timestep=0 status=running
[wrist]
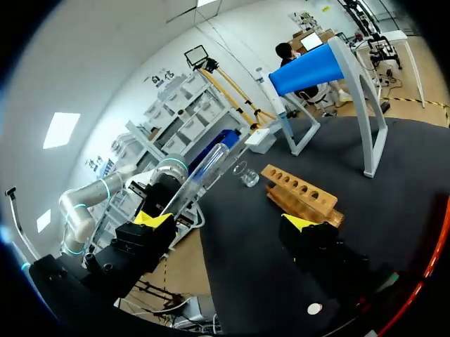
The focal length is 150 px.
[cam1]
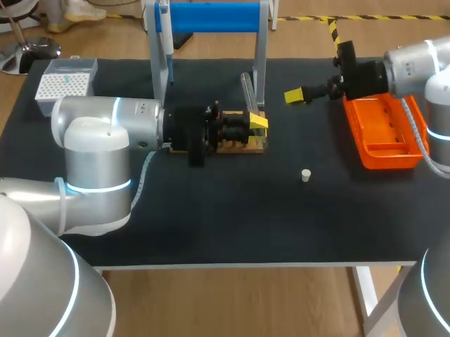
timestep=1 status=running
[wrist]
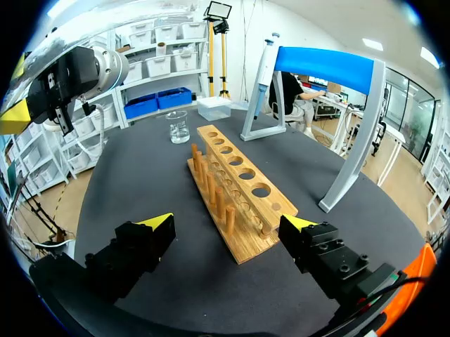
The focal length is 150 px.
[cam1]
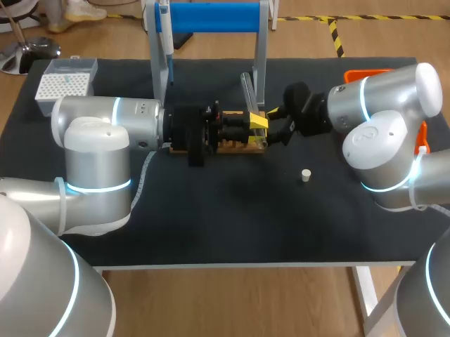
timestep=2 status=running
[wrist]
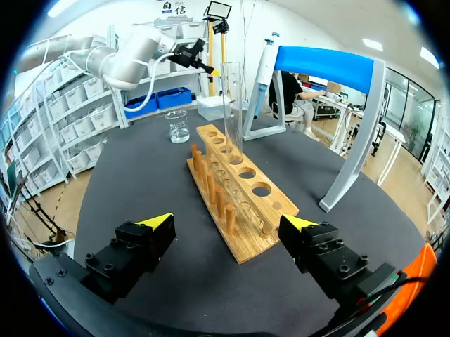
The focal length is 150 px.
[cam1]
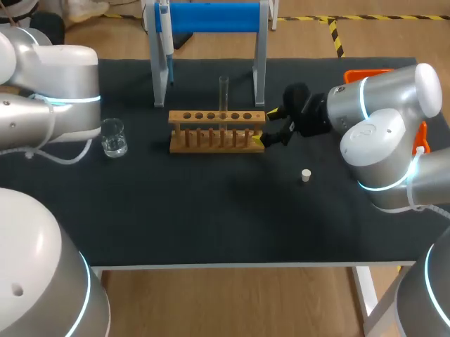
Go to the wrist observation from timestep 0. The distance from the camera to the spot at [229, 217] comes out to 0.514 meters.
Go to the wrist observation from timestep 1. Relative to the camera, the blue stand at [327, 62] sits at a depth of 0.172 meters.
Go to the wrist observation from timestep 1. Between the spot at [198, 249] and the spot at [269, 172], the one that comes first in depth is the spot at [198, 249].
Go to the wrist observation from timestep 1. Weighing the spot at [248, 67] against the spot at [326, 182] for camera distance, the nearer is the spot at [326, 182].
